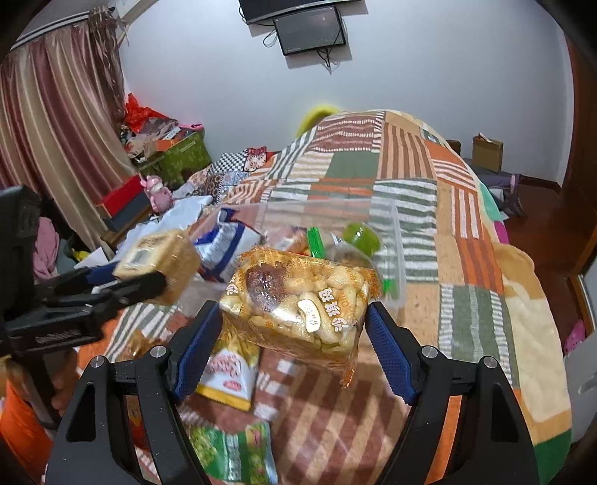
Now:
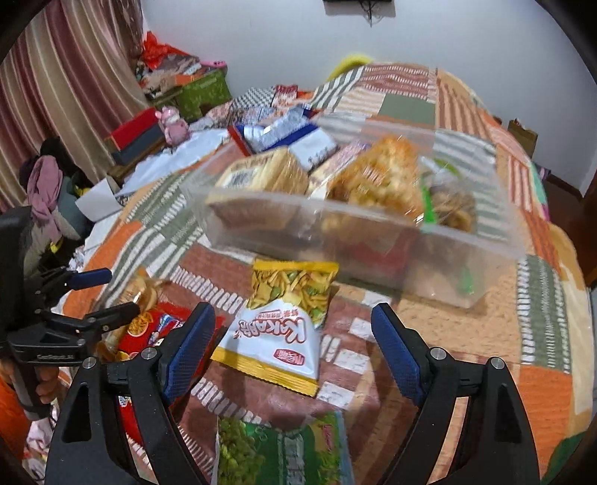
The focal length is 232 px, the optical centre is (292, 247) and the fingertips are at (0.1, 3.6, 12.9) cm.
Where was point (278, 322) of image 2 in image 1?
[224, 363]
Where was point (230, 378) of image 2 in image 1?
[199, 402]
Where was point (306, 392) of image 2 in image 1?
[243, 408]
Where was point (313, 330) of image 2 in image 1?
[247, 368]
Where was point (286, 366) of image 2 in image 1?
[230, 391]
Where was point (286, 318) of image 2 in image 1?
[229, 360]
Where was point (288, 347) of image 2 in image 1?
[232, 379]
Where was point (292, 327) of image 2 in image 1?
[233, 366]
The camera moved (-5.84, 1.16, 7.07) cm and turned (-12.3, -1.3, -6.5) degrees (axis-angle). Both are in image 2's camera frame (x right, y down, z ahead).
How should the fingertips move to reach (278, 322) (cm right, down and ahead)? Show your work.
Match in image 1: (224, 363)
Lens distortion: too large to triangulate
Estimated depth: about 13.5 cm
Right of the camera: about -0.8 cm
Down from the camera: about 4.6 cm
Offset = (right, down, depth) - fingertips = (-0.8, 4.6, 13.5) - (0.1, 3.6, 12.9) = (-0.9, 1.0, 0.6) cm
Is that point where the fingertips would close? maybe
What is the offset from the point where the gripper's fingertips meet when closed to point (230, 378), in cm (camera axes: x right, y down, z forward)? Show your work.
Match in image 1: (199, 402)
Lens distortion: too large to triangulate
Estimated depth: about 13.2 cm
Right of the camera: about -4.1 cm
Down from the camera: about 8.7 cm
Offset = (right, down, depth) - fingertips = (-4.1, 8.7, 13.2) - (0.1, 3.6, 12.9) = (-4.2, 5.1, 0.3) cm
Is that point where the fingertips would close? no
